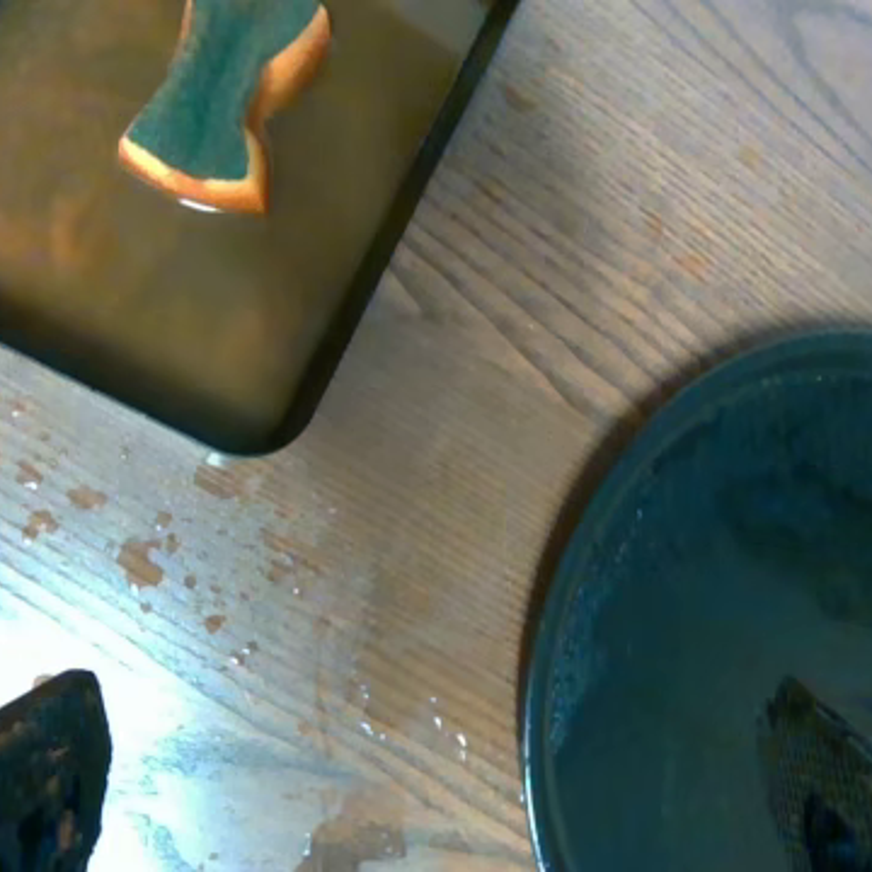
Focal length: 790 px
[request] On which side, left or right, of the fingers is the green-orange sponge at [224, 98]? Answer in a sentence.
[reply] Relative to the end effector, the green-orange sponge at [224, 98] falls on the left.
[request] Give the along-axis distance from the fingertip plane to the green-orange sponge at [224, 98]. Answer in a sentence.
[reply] In the pointing direction, the distance still to close between the jaws and the green-orange sponge at [224, 98] is 25.1 cm.
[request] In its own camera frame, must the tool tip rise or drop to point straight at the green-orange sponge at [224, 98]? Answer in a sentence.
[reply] In my own camera frame, to point at the green-orange sponge at [224, 98] I have to go up.
